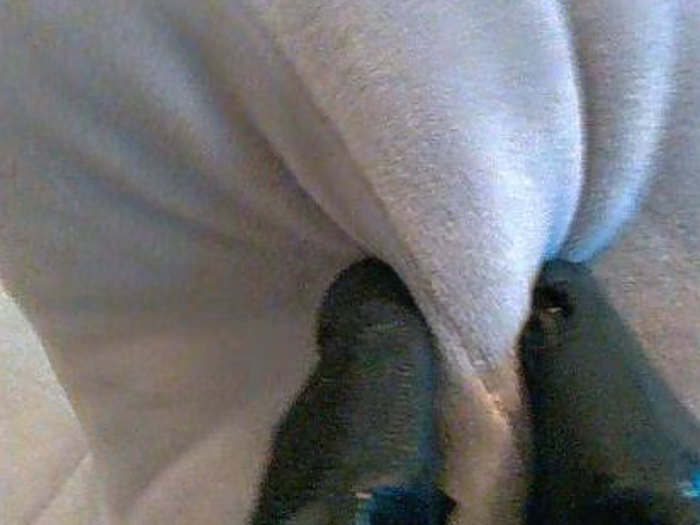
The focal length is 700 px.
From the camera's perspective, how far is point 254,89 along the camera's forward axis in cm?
8.1

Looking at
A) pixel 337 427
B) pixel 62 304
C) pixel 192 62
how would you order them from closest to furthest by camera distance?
1. pixel 337 427
2. pixel 192 62
3. pixel 62 304

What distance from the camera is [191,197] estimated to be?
3.89 inches

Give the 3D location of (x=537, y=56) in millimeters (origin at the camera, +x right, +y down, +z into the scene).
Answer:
(23, -25, 81)

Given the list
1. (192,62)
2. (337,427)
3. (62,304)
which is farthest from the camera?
(62,304)

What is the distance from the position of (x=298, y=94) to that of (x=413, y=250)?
2.2cm

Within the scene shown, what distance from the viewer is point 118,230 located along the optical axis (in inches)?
4.35

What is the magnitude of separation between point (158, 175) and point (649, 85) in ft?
0.23

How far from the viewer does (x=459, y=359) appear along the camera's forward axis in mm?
70

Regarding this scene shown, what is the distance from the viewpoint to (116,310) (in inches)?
5.06

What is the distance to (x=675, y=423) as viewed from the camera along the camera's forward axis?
2.39 inches

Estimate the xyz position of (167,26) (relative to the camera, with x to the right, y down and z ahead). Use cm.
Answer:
(-2.2, -2.9, 8.5)

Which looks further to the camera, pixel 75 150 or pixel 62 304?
pixel 62 304

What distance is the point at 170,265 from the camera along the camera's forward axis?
0.11 m

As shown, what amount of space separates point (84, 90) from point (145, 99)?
0.42 inches

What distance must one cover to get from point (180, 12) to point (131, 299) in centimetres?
5.8

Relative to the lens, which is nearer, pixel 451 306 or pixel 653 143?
pixel 451 306

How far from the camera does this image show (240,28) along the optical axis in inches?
3.09

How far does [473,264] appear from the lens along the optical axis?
0.07 meters

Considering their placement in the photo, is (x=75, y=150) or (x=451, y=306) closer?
(x=451, y=306)

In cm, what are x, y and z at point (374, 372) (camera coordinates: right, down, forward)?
(0.2, 1.0, 6.5)

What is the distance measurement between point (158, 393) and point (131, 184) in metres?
0.05
